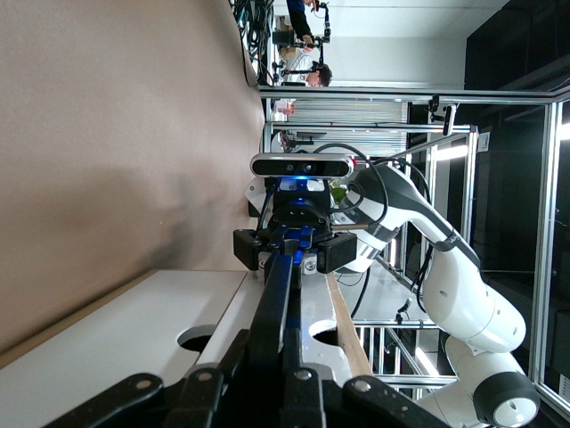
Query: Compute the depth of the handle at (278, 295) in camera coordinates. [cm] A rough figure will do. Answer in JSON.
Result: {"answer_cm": 17}
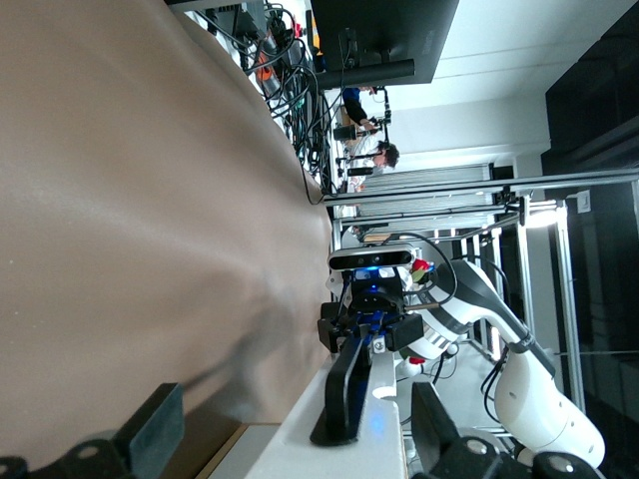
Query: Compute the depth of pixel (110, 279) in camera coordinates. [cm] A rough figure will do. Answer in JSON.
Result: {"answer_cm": 29}
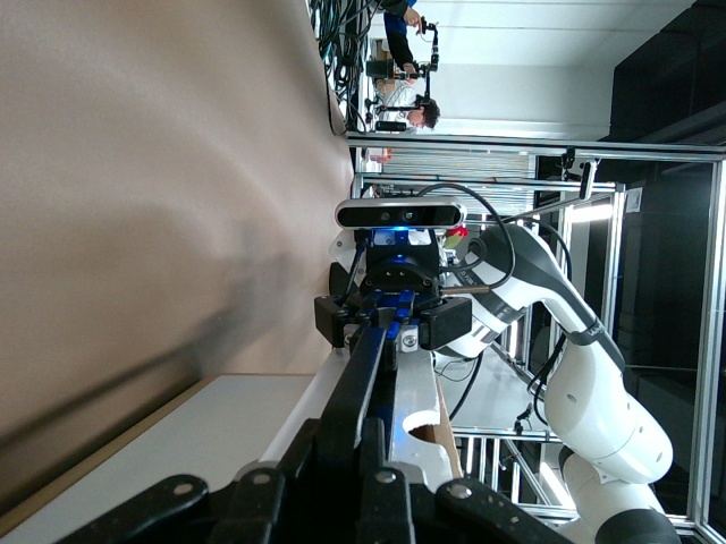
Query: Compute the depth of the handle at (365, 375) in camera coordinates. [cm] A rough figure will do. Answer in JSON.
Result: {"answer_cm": 17}
